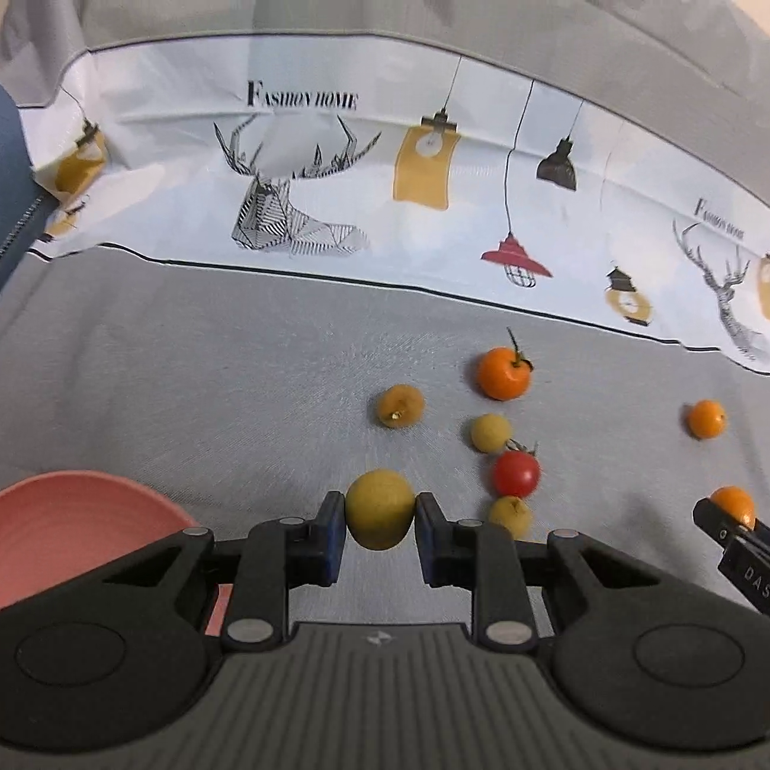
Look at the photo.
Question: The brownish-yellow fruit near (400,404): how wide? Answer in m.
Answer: Roughly 0.032 m.

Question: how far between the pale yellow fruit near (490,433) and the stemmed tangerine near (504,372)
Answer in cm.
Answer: Roughly 4.7 cm.

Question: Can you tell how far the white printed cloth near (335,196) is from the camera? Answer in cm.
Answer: Roughly 40.3 cm.

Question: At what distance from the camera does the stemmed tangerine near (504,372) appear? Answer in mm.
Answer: Roughly 301 mm.

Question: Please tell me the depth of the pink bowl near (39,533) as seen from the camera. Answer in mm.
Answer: Roughly 180 mm.

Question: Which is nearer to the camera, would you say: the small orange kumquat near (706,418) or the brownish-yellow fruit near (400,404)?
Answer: The brownish-yellow fruit.

